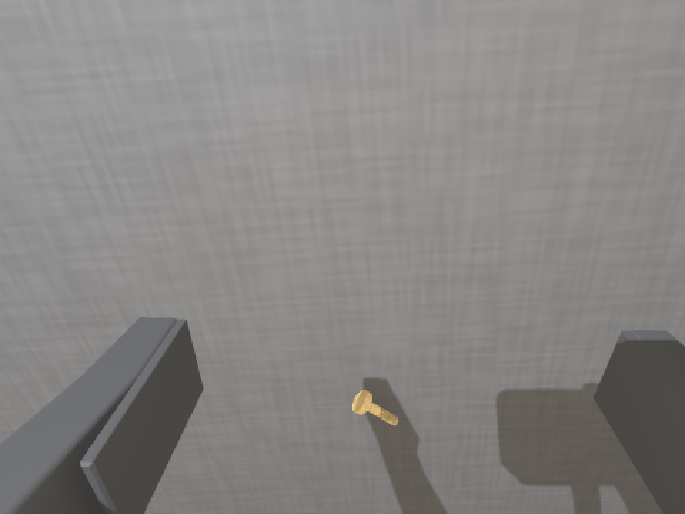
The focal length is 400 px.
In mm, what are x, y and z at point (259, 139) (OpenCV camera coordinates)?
(-37, -53, 183)

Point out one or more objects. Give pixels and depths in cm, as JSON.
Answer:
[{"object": "bolt", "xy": [364, 404], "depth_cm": 24.0}]

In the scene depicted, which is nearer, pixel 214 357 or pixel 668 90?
pixel 668 90

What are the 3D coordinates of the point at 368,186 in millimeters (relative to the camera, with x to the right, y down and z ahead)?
(13, -33, 190)

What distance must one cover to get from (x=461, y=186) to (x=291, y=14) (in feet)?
0.33

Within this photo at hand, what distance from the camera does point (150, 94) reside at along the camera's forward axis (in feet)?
0.58

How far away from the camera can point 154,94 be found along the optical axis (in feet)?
0.58

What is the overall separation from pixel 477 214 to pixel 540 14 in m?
0.09

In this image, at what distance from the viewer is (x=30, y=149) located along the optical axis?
0.634 ft

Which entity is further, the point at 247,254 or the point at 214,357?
the point at 214,357

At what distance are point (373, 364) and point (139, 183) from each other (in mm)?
159

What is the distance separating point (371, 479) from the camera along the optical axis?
0.29 meters

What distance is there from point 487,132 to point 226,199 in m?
0.13

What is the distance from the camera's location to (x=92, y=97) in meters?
0.18

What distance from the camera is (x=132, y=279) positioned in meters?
0.22

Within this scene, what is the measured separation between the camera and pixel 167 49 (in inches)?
6.65

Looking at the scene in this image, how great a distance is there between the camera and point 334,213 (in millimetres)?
197
